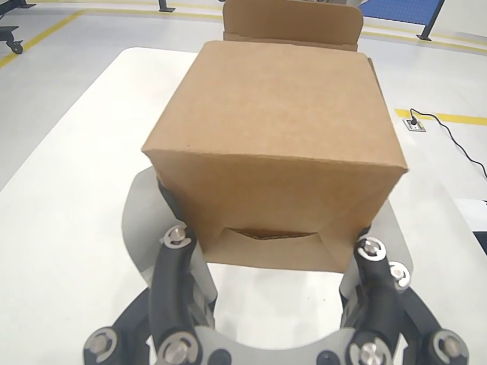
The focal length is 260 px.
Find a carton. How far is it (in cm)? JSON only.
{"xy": [274, 111], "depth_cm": 8.9}
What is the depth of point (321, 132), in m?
0.082
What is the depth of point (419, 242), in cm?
31.2
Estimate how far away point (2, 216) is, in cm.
25.9
